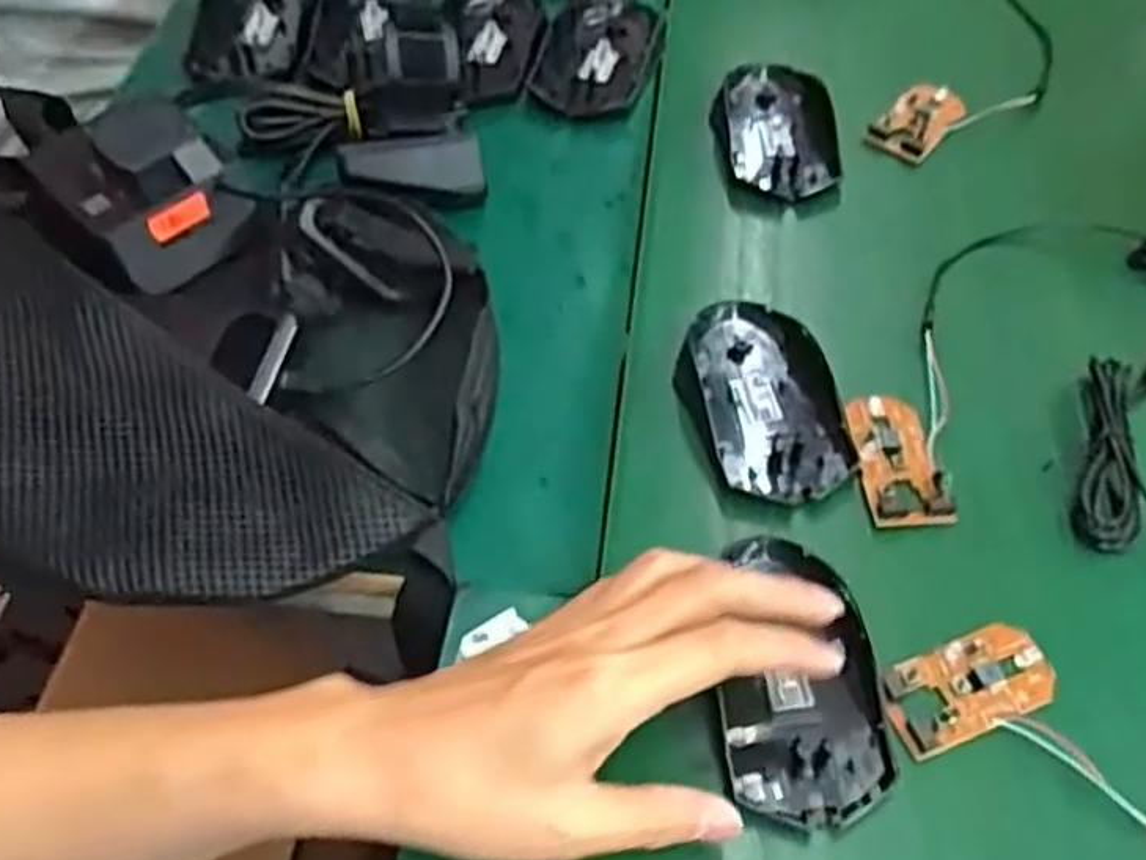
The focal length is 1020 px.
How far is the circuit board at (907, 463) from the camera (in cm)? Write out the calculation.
Endpoints: (873, 395), (917, 526)
Actual size ≈ 6.0 cm
Size in pixels = √((917 − 873)² + (526 − 395)²) = 138 px
Depth = focal length × actual size / size in pixels = 1020 × 6.0 / 138 = 44.3 cm
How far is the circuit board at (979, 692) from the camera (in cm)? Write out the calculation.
Endpoints: (887, 721), (1044, 653)
Actual size ≈ 6.5 cm
Size in pixels = √((1044 − 887)² + (721 − 653)²) = 171 px
Depth = focal length × actual size / size in pixels = 1020 × 6.5 / 171 = 38.8 cm
